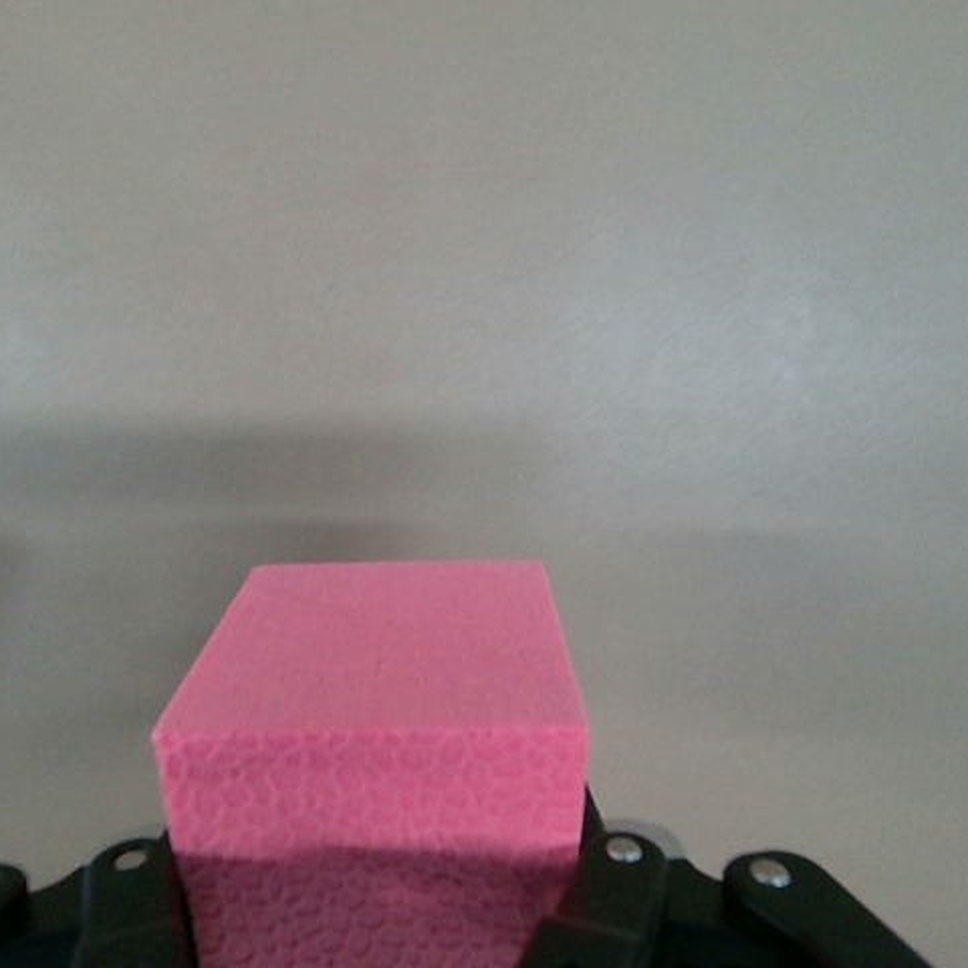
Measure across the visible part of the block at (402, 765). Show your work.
Real size ≈ 5.9 cm
Endpoints: (158, 765), (585, 765)
Size in the image = 585 − 158 = 427 px
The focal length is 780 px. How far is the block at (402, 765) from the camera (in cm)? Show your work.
Depth = focal length × real size / size in the image = 780 × 5.9 / 427 = 10.8 cm
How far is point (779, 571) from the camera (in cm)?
29.7
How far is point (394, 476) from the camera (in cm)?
29.8
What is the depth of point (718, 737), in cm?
30.5
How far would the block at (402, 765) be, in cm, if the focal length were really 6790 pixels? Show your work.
Depth = focal length × real size / size in the image = 6790 × 5.9 / 427 = 93.8 cm
